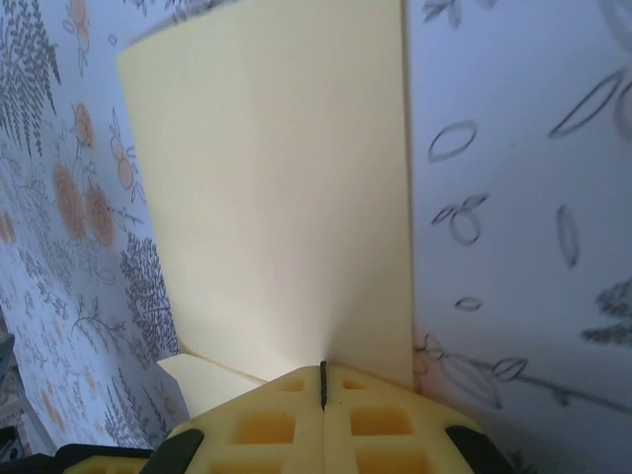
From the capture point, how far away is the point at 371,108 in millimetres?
69

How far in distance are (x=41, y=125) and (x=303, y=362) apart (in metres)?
0.195

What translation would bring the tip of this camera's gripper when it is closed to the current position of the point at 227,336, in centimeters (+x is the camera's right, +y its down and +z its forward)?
(-3.0, -0.4, 2.8)

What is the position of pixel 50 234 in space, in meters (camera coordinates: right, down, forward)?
(-0.167, -0.001, 0.238)

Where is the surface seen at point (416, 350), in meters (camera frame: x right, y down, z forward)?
(0.019, 0.022, 0.075)

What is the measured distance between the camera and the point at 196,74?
3.99 inches

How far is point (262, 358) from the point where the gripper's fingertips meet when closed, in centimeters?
2.5

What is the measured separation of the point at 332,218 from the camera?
82mm

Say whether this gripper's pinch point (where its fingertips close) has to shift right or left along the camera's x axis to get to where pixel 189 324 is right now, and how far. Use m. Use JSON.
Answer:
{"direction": "left", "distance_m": 0.048}

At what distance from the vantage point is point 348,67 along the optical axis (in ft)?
0.232

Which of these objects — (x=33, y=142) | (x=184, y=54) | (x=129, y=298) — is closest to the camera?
(x=184, y=54)

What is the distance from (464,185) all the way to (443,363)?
0.111 ft

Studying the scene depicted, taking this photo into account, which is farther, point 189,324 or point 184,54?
point 189,324

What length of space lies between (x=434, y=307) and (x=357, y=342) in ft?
0.070

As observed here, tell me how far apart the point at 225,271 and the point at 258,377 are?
0.110ft

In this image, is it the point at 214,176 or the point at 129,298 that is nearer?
the point at 214,176

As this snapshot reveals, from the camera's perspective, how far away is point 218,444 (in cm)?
5.8

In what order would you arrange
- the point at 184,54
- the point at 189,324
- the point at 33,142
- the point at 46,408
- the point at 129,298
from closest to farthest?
the point at 184,54 → the point at 189,324 → the point at 129,298 → the point at 33,142 → the point at 46,408

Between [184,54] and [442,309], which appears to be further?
[184,54]

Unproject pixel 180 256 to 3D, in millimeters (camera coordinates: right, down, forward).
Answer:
(-47, 7, 130)

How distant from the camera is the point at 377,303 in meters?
0.079

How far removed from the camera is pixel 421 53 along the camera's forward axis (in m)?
0.061

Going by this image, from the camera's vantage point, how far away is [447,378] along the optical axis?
2.84 inches

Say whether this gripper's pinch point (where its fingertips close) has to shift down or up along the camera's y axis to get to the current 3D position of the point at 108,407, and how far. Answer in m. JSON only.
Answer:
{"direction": "down", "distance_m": 0.074}

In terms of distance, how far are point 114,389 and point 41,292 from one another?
0.419ft

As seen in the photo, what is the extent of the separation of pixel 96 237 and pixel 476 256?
0.178 metres

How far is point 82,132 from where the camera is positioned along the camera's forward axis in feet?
0.537
